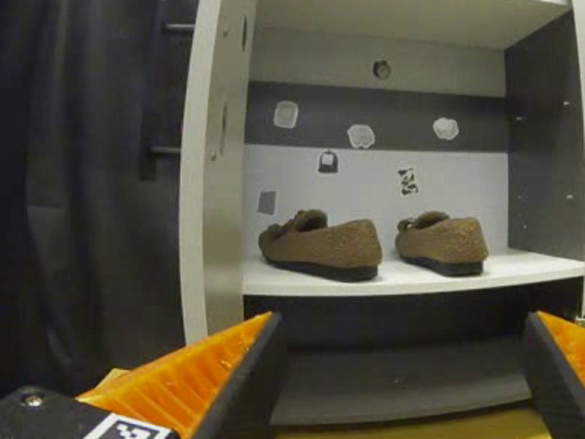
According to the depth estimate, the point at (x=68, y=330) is 83 cm from the camera.
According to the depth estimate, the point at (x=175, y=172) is 88 cm from the camera.
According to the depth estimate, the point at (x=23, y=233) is 76 cm from the camera.
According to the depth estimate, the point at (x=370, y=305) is 80 cm from the camera.
